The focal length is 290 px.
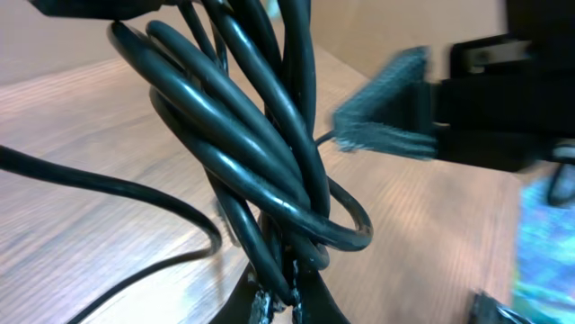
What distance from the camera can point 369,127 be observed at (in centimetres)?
15.0

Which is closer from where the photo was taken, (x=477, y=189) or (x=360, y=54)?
(x=477, y=189)

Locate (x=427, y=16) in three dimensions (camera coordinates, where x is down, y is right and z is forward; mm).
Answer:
(-324, 309, 644)

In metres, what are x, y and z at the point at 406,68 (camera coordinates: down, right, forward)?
(-0.049, 0.062, 0.154)

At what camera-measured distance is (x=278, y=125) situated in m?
0.086

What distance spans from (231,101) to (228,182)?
0.070 feet

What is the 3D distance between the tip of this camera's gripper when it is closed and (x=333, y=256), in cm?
34.4

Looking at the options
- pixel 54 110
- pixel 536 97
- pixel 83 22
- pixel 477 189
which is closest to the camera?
pixel 536 97

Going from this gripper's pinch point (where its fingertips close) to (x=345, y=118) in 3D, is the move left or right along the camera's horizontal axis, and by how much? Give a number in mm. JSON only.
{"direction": "right", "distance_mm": 28}

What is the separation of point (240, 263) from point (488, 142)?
310mm

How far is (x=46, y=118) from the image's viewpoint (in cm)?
42.5

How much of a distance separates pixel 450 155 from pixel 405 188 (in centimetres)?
40.9

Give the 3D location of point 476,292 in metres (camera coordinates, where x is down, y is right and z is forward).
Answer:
(0.202, 0.293, 0.450)

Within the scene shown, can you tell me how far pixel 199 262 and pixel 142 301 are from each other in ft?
0.237

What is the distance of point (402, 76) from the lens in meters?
0.153

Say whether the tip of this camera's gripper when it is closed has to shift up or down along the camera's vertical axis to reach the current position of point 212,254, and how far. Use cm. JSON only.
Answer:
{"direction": "down", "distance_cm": 8.2}

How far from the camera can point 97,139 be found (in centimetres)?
42.8

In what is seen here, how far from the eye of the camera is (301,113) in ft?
0.288

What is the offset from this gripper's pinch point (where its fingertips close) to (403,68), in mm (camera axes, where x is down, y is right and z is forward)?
(-83, 62, 58)

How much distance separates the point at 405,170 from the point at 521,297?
661 mm

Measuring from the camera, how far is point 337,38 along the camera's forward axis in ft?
2.601

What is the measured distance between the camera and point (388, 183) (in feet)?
1.809

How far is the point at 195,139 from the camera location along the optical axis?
77mm

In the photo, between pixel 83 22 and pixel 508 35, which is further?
pixel 83 22

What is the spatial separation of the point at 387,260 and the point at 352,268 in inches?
2.54

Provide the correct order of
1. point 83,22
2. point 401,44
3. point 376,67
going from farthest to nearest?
point 376,67
point 401,44
point 83,22
